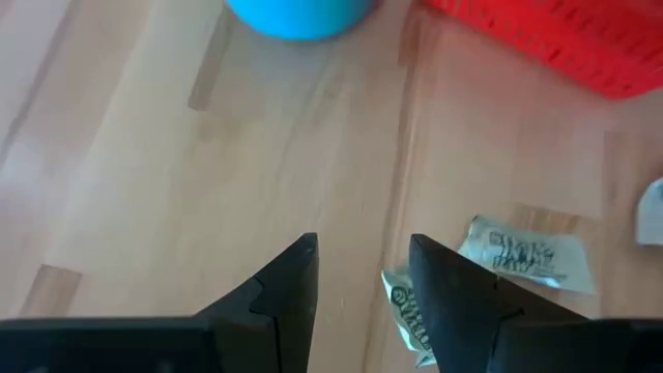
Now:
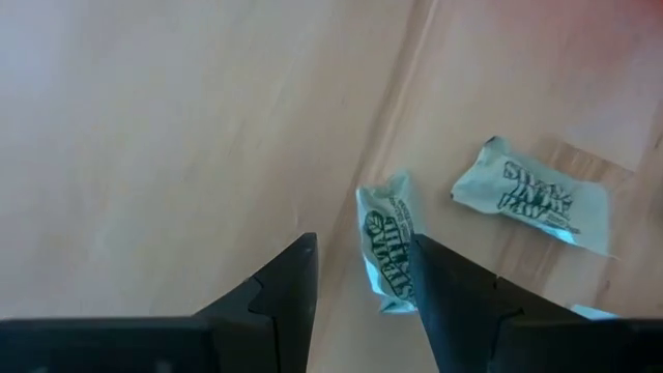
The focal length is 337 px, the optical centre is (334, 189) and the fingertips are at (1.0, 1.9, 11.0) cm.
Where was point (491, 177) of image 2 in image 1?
[482, 246]
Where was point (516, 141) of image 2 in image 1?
[496, 214]
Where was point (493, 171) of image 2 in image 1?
[482, 241]
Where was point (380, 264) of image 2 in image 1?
[410, 327]
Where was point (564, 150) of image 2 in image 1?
[538, 214]
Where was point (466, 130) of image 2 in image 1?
[455, 212]
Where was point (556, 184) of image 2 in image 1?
[536, 242]
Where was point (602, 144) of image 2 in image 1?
[566, 204]
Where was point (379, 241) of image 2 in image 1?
[406, 309]
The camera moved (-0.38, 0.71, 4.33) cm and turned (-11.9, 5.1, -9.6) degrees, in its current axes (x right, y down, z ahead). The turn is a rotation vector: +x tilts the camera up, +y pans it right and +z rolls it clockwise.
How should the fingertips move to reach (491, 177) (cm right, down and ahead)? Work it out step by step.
In image 1: (482, 246)
Lens distortion: small
With the camera's turn undone = (482, 246) rotated by (11.9, -5.1, 9.6) degrees = (440, 195)
Disparity in x = 440 − 491 = -51 px
Pixels from centre = 440 − 334 = 106 px
Depth = (focal length × move right − pixels from centre × move ahead) / disparity = (337 × (-0.38) − 106 × 4.33) / (-51) = (-128.06 − 458.98) / (-51) = -587.04 / (-51) = 11.5 cm
Right of the camera = (x − centre x) × depth / focal length = (491 − 334) × 11.5 / 337 = 5.4 cm
Down from the camera = (y − centre y) × depth / focal length = (177 − 189) × 11.5 / 337 = -0.4 cm
Offset = (right, down, depth) − fingertips = (5.4, -0.4, 11.5) − (1.0, 1.9, 11.0) = (4.4, -2.3, 0.5) cm
Between the fingers? no
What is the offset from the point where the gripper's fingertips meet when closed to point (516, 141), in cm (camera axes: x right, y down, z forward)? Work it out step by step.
In image 1: (496, 214)
Lens distortion: small
With the camera's turn undone = (496, 214) rotated by (11.9, -5.1, 9.6) degrees = (460, 168)
Disparity in x = 460 − 516 = -56 px
Pixels from centre = 460 − 334 = 126 px
Depth = (focal length × move right − pixels from centre × move ahead) / disparity = (337 × (-0.38) − 126 × 4.33) / (-56) = (-128.06 − 545.58) / (-56) = -673.64 / (-56) = 12.0 cm
Right of the camera = (x − centre x) × depth / focal length = (516 − 334) × 12.0 / 337 = 6.5 cm
Down from the camera = (y − centre y) × depth / focal length = (141 − 189) × 12.0 / 337 = -1.7 cm
Offset = (right, down, depth) − fingertips = (6.5, -1.7, 12.0) − (1.0, 1.9, 11.0) = (5.5, -3.6, 1.0) cm
Between the fingers? no
